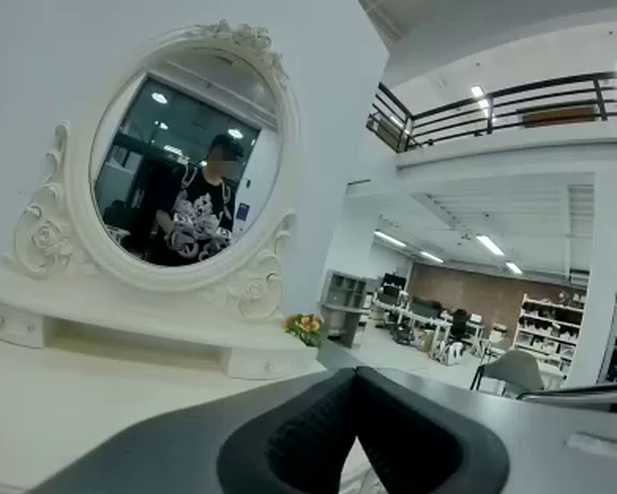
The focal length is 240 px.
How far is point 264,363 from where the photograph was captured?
20.42 inches

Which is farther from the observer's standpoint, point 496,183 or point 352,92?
point 496,183

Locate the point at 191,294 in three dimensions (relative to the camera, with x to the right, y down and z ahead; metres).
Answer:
(-0.280, 0.110, 0.555)

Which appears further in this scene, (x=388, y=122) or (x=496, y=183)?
(x=388, y=122)

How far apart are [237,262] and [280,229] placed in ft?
0.46

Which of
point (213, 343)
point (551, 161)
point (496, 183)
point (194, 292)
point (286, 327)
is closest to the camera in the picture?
point (213, 343)

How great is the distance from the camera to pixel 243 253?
59.5 centimetres

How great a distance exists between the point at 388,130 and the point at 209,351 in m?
3.39

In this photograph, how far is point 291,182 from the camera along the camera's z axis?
2.117ft

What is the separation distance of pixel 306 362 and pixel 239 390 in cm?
23.2

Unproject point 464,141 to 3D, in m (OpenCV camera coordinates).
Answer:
(1.742, -1.249, 2.226)

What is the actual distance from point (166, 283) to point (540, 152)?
287.0 cm

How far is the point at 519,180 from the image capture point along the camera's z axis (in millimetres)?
1803

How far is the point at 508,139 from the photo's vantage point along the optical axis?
1770mm

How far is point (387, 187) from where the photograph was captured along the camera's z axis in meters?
3.29

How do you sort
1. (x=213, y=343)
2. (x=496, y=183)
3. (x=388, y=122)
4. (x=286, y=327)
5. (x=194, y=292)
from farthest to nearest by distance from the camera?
(x=388, y=122)
(x=496, y=183)
(x=286, y=327)
(x=194, y=292)
(x=213, y=343)

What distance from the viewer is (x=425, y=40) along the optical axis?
3.17 m

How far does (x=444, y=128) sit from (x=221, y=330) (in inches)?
136.46

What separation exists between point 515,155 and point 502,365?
2020mm

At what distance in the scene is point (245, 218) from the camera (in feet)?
2.07

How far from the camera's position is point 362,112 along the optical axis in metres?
0.80

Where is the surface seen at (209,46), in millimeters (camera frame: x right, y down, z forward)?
(-273, -499, 497)

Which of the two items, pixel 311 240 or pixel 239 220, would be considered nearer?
pixel 239 220
